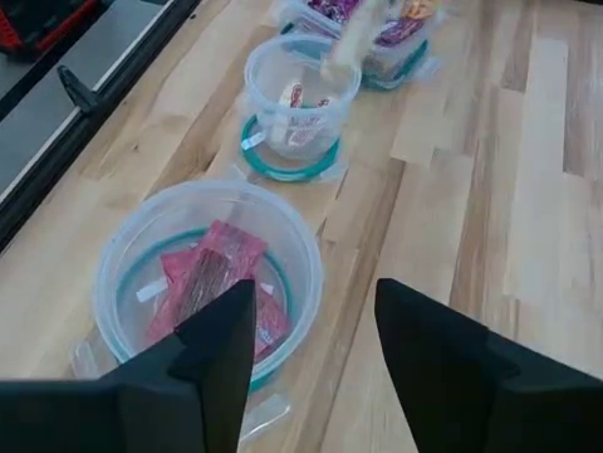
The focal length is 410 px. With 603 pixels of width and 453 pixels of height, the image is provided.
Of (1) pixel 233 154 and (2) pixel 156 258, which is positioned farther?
(1) pixel 233 154

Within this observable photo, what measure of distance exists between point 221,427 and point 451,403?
40mm

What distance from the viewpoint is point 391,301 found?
0.315ft

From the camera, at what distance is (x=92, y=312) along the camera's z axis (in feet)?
1.106

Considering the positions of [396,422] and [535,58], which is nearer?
[396,422]

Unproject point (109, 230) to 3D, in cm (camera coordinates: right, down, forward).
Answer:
(-18.5, 0.4, 38.2)

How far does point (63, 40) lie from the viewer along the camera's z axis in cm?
188.2

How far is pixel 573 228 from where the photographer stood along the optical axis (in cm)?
40.7

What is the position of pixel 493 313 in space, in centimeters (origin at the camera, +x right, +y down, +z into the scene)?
(16.4, 7.5, 35.6)

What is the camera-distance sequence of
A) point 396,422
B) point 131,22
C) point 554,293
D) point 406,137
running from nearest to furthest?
point 396,422 < point 554,293 < point 406,137 < point 131,22

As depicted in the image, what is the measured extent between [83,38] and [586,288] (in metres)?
2.225

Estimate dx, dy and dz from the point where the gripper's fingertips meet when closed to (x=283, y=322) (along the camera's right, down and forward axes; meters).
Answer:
(-0.021, 0.059, 0.223)

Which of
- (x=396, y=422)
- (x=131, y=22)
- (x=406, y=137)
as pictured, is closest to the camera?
(x=396, y=422)

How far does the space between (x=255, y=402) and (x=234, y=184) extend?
17.2 cm

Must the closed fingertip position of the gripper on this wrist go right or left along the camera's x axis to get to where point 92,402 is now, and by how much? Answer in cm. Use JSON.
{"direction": "left", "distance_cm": 2.3}

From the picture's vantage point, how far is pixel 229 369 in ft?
0.239

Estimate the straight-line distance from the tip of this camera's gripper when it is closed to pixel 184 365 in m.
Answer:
0.054

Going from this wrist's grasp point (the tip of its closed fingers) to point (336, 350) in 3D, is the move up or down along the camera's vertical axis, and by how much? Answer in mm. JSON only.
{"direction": "down", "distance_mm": 80}

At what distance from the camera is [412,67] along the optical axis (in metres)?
0.512

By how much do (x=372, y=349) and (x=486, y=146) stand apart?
0.887ft

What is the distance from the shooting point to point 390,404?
309 millimetres

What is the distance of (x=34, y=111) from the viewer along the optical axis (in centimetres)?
165.5

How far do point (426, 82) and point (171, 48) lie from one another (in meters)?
0.332

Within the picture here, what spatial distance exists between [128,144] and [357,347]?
0.322 m

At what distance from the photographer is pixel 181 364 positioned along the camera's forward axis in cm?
6.1

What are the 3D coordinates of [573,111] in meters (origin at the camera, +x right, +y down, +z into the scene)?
(0.321, -0.136, 0.493)

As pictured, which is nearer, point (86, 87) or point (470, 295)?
point (470, 295)
